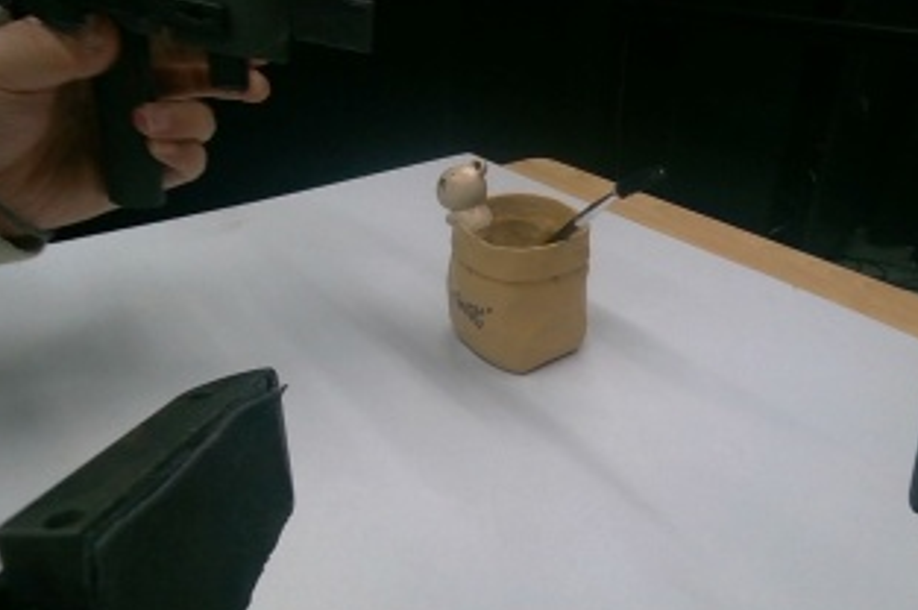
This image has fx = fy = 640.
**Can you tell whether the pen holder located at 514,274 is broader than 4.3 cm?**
yep

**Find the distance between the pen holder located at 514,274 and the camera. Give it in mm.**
about 320 mm

